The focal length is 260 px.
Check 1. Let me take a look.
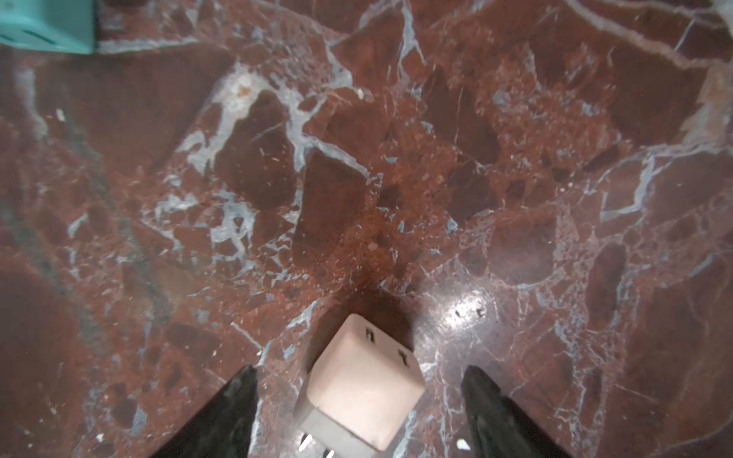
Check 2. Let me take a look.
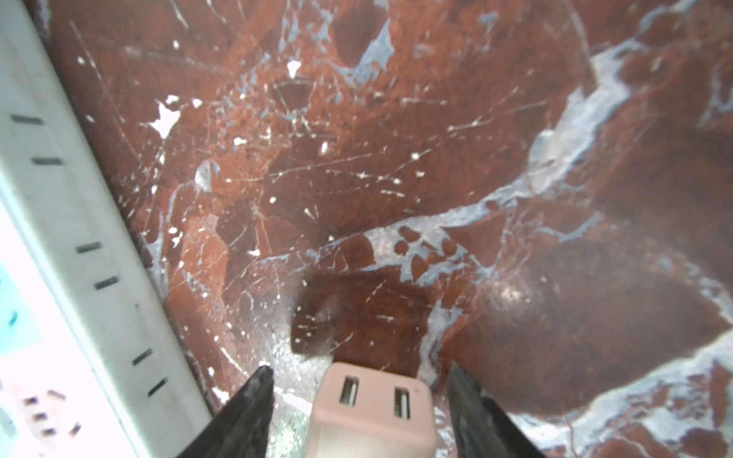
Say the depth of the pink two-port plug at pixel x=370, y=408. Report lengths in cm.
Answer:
about 8.2 centimetres
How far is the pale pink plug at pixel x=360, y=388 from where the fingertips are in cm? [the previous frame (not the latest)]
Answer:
about 1.8 centimetres
